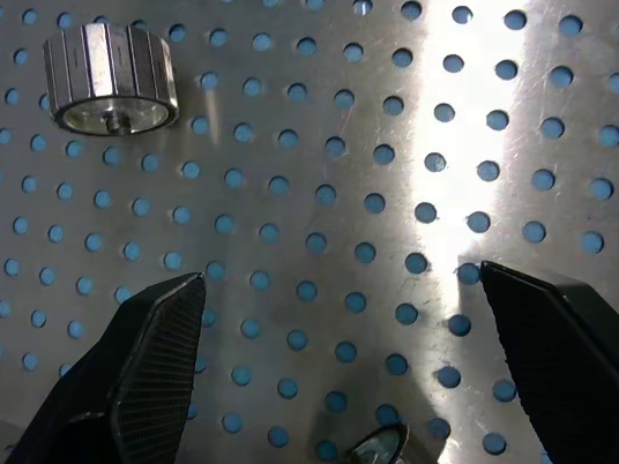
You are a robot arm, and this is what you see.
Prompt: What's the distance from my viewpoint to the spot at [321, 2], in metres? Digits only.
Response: 0.164

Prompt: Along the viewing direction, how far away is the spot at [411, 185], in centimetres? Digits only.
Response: 15.4

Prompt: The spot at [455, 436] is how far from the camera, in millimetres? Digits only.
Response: 147

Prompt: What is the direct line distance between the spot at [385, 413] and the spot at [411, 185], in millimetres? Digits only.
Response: 77

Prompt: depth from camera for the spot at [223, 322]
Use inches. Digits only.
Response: 6.4

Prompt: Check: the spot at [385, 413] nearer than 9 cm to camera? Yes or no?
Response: no

